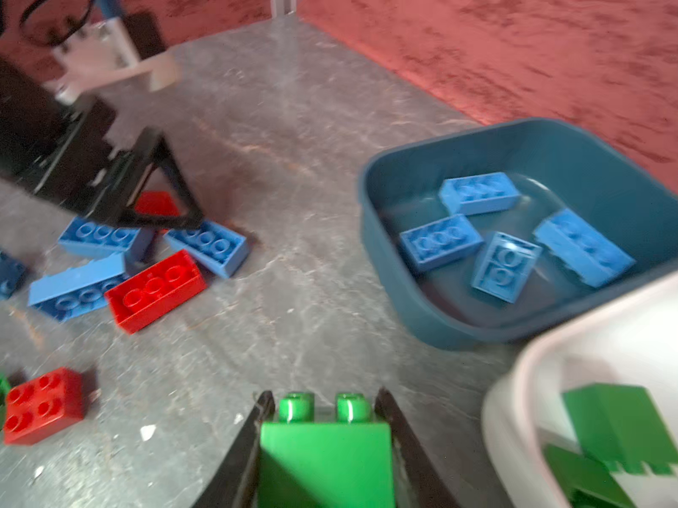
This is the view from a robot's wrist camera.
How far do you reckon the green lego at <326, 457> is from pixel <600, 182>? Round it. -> Somewhere around 35 cm.
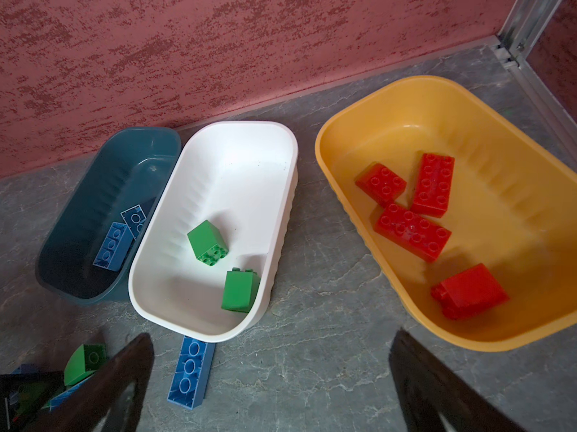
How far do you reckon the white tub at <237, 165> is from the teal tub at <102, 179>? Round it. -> Somewhere around 22 cm.
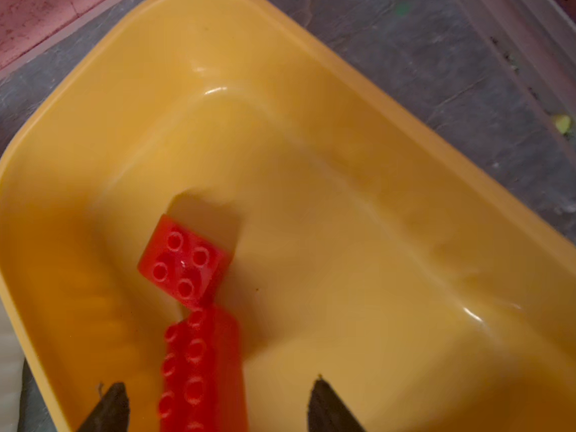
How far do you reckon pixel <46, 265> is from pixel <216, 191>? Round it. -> Somewhere around 10 cm.
